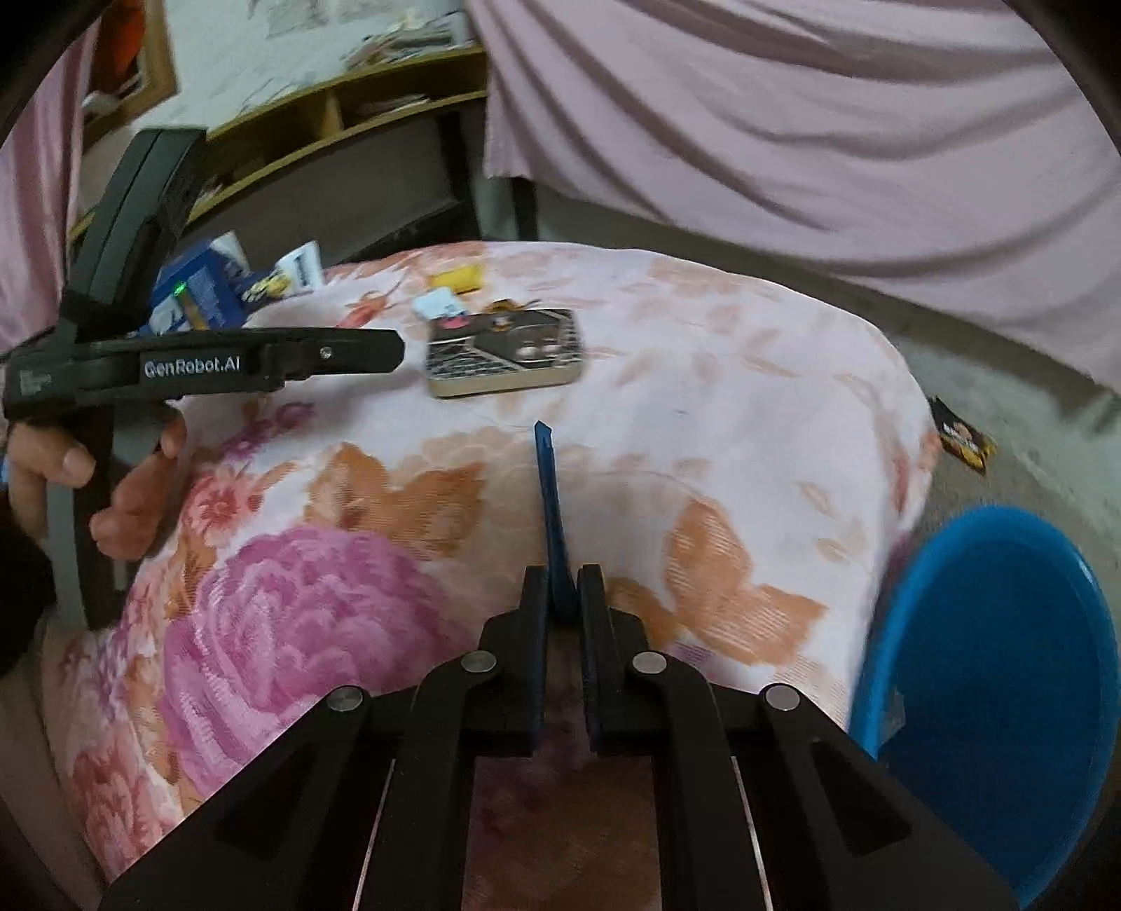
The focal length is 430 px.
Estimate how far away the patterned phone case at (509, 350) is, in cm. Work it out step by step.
Real size: about 7.2 cm
Opposite edges: (426, 360), (580, 342)
Size in the image = sqrt((580 - 426)^2 + (360 - 342)^2) = 155 px
Distance from the camera = focal length * real size / size in the image = 430 * 7.2 / 155 = 20.0 cm
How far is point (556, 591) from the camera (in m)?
0.119
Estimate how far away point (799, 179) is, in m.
0.592
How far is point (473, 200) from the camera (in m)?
1.248
